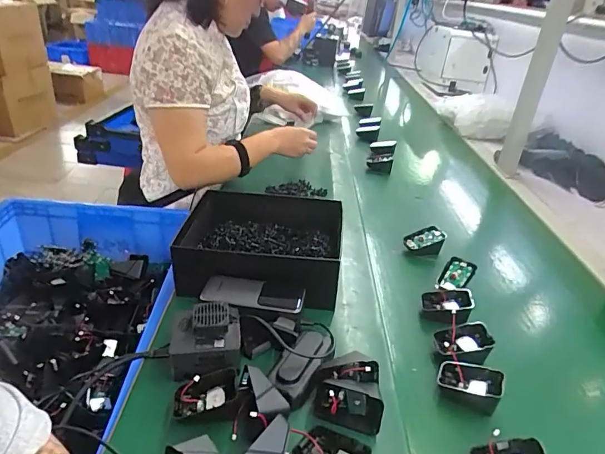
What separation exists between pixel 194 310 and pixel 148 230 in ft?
1.48

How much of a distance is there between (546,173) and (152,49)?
3.509 ft

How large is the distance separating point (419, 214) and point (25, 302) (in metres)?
0.83

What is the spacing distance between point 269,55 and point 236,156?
1.89 metres

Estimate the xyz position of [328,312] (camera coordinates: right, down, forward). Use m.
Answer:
(0.038, 0.121, 0.621)

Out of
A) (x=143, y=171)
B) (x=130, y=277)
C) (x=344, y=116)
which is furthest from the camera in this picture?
(x=344, y=116)

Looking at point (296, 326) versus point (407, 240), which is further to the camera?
point (407, 240)

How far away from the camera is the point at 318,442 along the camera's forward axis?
16.63 inches

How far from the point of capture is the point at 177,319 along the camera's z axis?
52.1 cm

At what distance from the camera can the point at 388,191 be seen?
43.24 inches

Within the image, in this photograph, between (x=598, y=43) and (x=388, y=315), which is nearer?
(x=388, y=315)

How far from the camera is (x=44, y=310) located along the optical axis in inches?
30.61

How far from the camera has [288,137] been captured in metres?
0.97

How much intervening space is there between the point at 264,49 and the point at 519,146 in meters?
1.96

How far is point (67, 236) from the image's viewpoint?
93.5cm

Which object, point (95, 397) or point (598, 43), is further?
point (598, 43)

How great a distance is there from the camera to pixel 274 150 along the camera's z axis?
97.6 centimetres

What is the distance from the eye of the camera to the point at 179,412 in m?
0.46

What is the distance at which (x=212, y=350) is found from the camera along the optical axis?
0.48 metres

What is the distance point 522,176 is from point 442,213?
38.4 cm

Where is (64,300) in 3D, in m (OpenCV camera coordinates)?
(-0.430, 0.133, 0.791)

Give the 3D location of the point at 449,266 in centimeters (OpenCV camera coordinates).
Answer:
(23.2, 6.2, 69.1)

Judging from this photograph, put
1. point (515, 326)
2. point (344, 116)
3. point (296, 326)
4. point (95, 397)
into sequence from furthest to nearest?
point (344, 116), point (515, 326), point (95, 397), point (296, 326)
